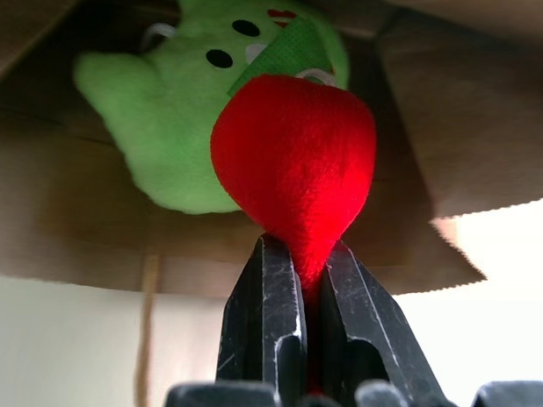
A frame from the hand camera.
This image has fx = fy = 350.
1. Can you tell if the red chili plush toy @ 295,159 is more than 60 millimetres away from the camera?
Yes.
2. What's the depth of pixel 162,189 in this frame?
About 134 millimetres.
3. What's the depth of the green plush toy @ 177,124 in this frame?
About 123 millimetres.
